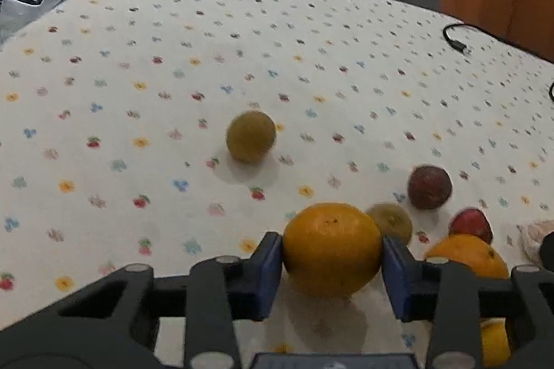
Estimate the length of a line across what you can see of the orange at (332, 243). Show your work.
Actual size ~ 3.4 cm
Edges: (332, 203), (332, 297)
Size in pixels = 297 - 203 = 94 px
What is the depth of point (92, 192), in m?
0.165
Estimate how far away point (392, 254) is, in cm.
12.8
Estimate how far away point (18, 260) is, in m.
0.125
